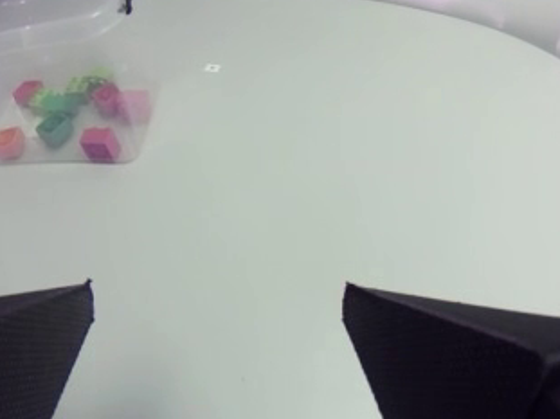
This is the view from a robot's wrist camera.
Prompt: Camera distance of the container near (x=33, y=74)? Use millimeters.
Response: 285 mm

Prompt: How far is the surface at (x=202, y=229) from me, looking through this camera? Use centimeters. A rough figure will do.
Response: 35 cm

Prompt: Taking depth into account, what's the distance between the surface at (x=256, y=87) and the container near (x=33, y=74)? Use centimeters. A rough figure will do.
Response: 26 cm

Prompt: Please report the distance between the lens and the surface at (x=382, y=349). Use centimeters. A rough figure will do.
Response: 9 cm

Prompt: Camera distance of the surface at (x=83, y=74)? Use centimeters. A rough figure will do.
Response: 29 cm

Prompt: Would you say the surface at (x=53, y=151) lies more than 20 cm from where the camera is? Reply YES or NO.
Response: YES

